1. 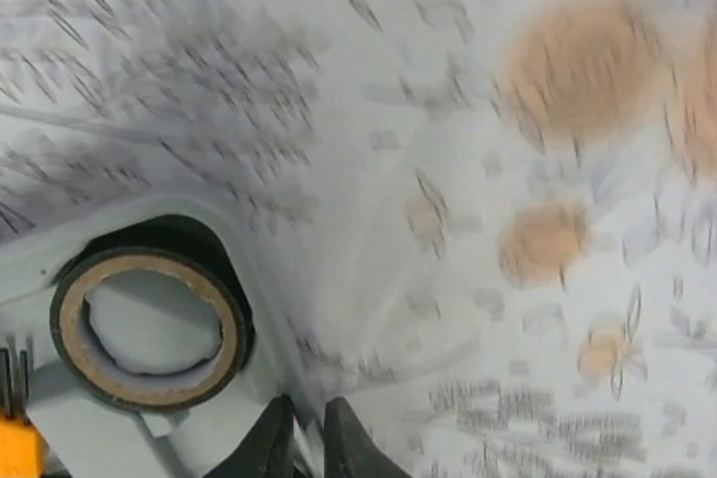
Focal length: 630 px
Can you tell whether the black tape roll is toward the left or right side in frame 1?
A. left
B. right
A
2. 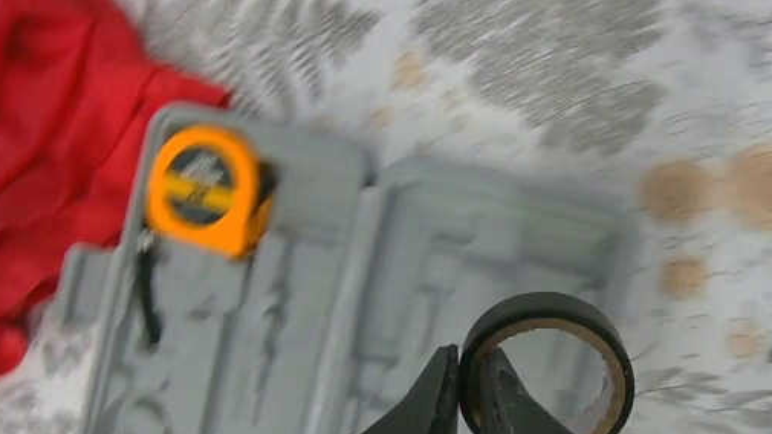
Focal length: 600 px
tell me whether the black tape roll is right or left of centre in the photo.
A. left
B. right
B
